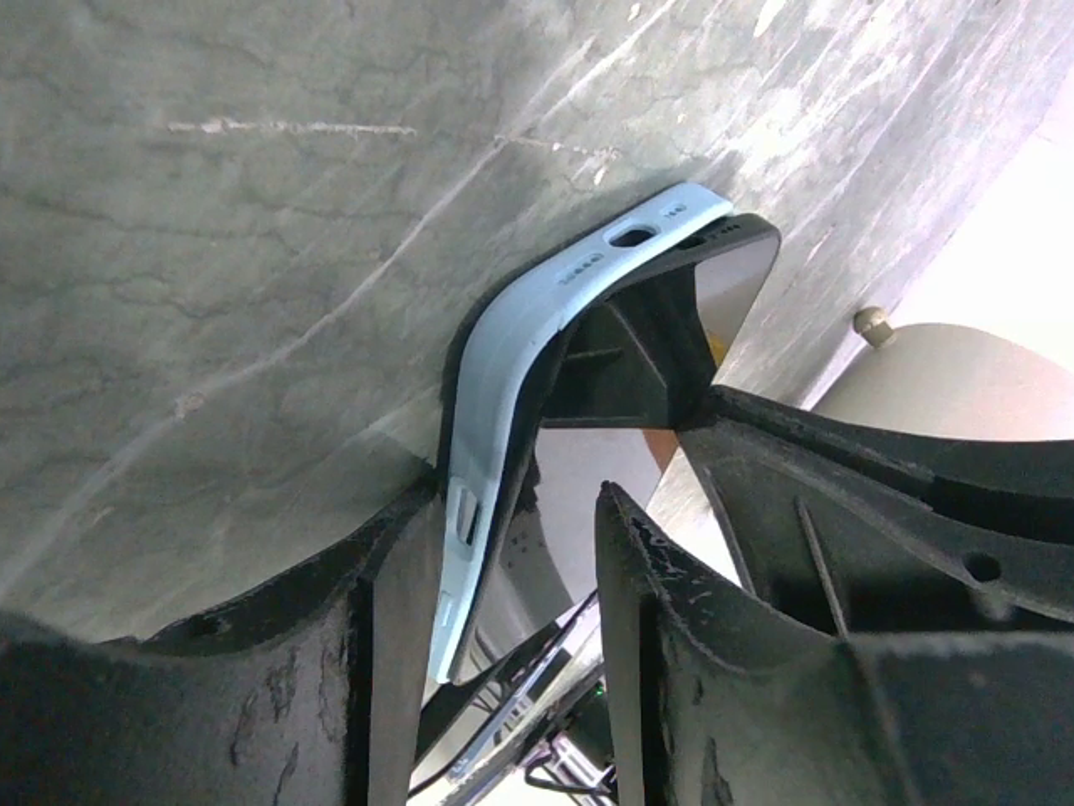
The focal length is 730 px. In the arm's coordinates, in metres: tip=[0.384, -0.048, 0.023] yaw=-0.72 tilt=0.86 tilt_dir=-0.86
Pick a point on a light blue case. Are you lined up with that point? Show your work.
Light blue case: pixel (509, 378)
Spot straight below the gripper: (517, 492)
Gap right in the image ≈ 0.002 m
Gap up in the image ≈ 0.037 m
Image right, in the arm's axes = (cos(yaw), sin(yaw)) = (cos(-0.72), sin(-0.72)) = (0.752, -0.659)
Image up, in the arm's axes = (-sin(yaw), cos(yaw)) = (0.659, 0.752)
Move = gap right × image right + gap up × image up = 0.002 × (0.752, -0.659) + 0.037 × (0.659, 0.752) = (0.026, 0.027) m
Goal = tip + move = (0.384, -0.048) + (0.026, 0.027) = (0.410, -0.021) m
Distance to move = √(0.026² + 0.027²) = 0.037 m
Lined up (within 0.02 m)? 0.037 ≥ 0.02, so no
